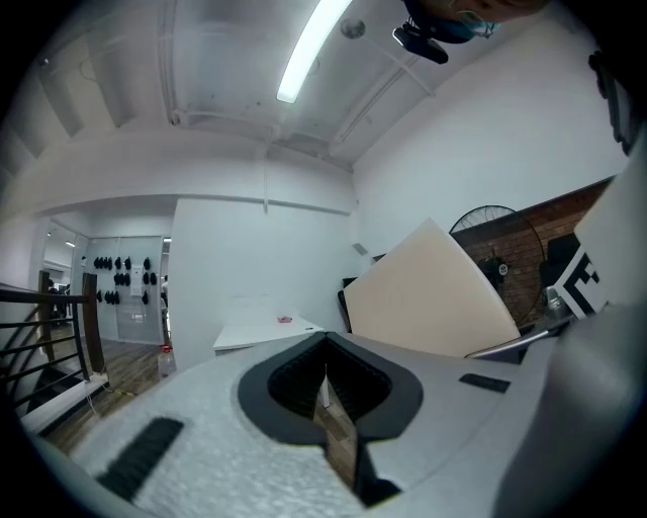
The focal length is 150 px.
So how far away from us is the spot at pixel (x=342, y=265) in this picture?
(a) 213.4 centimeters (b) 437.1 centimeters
a
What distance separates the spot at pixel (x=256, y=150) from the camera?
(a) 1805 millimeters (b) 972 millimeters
a
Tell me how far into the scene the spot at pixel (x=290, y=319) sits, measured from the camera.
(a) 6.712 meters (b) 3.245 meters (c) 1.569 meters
c
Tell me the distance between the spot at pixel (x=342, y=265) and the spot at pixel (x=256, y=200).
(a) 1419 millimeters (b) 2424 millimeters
a
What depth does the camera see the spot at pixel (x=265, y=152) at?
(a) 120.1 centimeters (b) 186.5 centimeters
b
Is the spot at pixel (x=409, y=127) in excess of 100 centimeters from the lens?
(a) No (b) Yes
b
